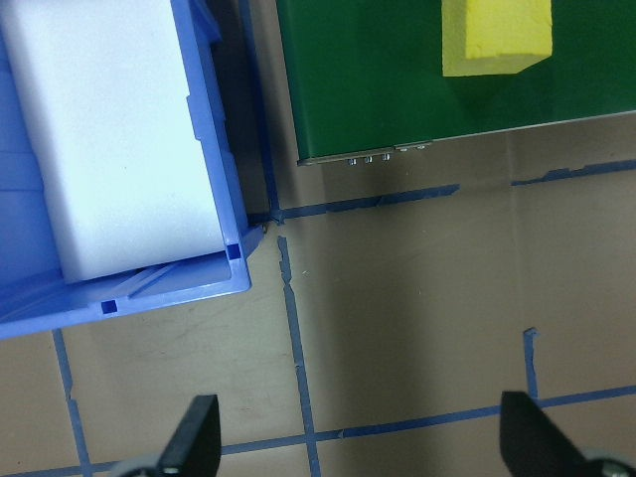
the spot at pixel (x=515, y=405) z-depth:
5.1 inches
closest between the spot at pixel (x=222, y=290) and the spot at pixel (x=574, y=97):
the spot at pixel (x=222, y=290)
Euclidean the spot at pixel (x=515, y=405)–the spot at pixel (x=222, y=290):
9.3 inches
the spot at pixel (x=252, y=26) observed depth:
17.4 inches
